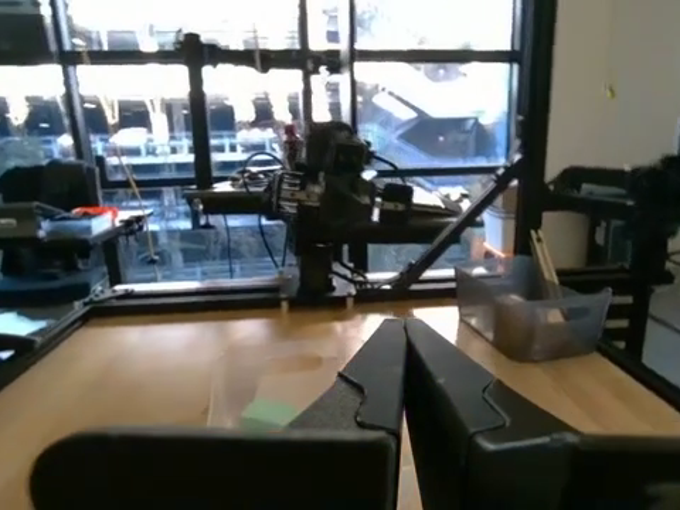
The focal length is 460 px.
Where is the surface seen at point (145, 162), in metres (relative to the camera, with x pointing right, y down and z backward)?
(-1.359, -0.648, -3.267)

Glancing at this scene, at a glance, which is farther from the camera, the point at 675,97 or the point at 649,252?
the point at 675,97

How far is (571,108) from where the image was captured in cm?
326.0

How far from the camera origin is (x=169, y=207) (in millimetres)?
3320

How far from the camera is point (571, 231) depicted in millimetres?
3492

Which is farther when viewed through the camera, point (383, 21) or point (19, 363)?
point (383, 21)

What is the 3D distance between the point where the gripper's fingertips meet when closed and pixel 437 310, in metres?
0.65

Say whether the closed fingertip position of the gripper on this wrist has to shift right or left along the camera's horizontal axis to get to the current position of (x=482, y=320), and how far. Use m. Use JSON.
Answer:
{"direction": "right", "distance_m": 0.182}

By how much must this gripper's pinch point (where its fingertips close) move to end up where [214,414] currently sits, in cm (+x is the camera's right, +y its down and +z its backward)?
(-14.2, 14.2, -36.0)

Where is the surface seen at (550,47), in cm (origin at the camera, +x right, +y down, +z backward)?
(32.7, -32.3, -69.7)

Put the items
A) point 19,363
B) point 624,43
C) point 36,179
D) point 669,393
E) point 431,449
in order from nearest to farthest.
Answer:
point 431,449 → point 669,393 → point 19,363 → point 36,179 → point 624,43

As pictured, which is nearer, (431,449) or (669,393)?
(431,449)

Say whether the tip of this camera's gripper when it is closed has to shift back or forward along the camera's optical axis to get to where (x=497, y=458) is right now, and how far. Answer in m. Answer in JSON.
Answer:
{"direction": "back", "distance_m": 0.060}

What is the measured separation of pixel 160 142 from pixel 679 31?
3.75m

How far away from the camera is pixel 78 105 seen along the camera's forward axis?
3144 mm

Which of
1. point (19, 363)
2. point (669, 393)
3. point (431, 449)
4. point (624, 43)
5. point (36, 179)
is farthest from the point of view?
point (624, 43)

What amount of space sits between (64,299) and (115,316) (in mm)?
1977

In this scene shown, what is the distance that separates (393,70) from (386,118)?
14.11 inches

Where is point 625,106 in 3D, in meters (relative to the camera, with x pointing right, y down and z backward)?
(2.085, -1.082, -3.237)

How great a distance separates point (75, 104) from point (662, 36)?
4.09 m

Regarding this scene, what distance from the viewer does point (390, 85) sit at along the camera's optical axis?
11.440 ft

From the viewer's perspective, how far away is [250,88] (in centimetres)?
338.7

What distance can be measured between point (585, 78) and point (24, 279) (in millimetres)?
3780

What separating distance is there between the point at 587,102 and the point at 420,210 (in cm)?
273.8

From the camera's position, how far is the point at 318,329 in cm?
68.4

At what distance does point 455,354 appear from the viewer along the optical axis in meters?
0.08

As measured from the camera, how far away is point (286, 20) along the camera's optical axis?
3303mm
